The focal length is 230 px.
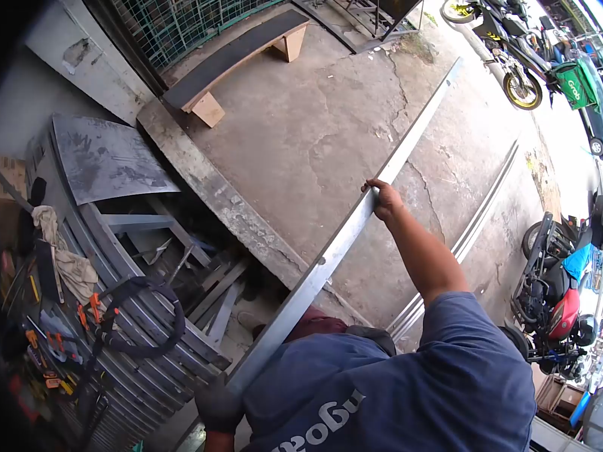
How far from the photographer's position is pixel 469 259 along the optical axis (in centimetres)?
143.0

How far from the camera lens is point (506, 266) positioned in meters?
1.549

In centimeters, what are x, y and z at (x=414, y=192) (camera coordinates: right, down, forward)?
(70.1, -21.5, 131.8)

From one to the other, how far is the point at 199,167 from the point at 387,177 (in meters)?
0.837

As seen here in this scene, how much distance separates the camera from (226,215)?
3.382 ft

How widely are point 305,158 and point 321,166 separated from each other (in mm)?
96

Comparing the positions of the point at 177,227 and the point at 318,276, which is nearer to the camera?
the point at 318,276

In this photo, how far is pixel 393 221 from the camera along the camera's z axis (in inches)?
21.49

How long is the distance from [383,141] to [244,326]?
1.486 meters

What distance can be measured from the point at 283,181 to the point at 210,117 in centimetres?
50.5

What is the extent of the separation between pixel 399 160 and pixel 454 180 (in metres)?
1.083

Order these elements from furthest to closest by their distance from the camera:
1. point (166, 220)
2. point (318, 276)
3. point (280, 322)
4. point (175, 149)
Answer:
point (166, 220) → point (175, 149) → point (318, 276) → point (280, 322)

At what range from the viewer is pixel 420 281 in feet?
1.422

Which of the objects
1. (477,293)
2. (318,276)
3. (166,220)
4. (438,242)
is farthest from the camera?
(477,293)

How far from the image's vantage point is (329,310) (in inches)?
43.41

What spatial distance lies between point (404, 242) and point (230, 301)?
82.9cm

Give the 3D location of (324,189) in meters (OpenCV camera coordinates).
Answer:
(0.121, -0.193, 1.210)

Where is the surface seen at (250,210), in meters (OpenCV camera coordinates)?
(-0.240, -0.070, 1.068)

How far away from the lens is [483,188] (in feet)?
4.860

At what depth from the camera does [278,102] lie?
1.142m

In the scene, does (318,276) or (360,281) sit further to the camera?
(360,281)

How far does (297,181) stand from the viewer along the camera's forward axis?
3.936 feet

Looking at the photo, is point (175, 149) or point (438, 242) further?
point (175, 149)
